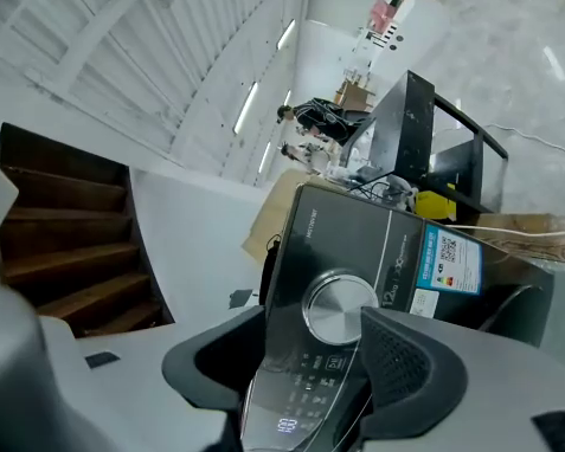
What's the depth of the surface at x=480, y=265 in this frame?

around 5.6in

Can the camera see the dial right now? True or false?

true

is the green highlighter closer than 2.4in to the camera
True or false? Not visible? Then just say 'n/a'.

n/a

